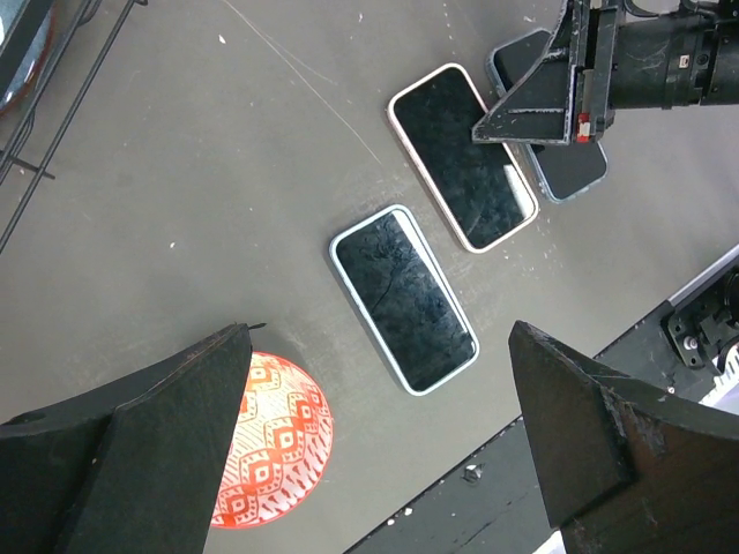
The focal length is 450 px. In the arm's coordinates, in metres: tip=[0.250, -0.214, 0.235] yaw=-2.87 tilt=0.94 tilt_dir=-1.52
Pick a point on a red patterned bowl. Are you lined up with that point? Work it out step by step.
Red patterned bowl: at (283, 435)
Spot straight below the gripper: (303, 311)
Offset right in the picture ≈ -0.016 m
Offset up in the picture ≈ -0.092 m
Picture right, in the arm's axes = (cos(yaw), sin(yaw)) = (cos(-2.87), sin(-2.87)) = (-0.963, -0.268)
Picture up, in the arm's axes = (-sin(yaw), cos(yaw)) = (0.268, -0.963)
Move = offset right · picture right + offset up · picture up = -0.016 · (-0.963, -0.268) + (-0.092) · (0.268, -0.963) = (-0.009, 0.093) m
Goal = tip + move = (0.250, -0.214) + (-0.009, 0.093) = (0.241, -0.121) m
Distance to move = √((-0.009)² + 0.093²) = 0.093 m
Lined up (within 0.02 m)? 0.093 ≥ 0.02, so no
